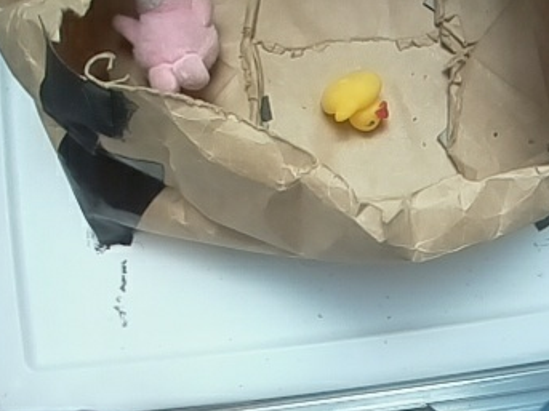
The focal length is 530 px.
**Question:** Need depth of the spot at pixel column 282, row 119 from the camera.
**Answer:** 29.6 centimeters

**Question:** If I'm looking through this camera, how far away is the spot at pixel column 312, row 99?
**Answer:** 29.8 centimeters

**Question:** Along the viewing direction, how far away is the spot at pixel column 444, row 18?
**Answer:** 29.8 centimeters

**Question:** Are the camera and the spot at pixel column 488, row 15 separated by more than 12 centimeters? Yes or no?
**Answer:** yes

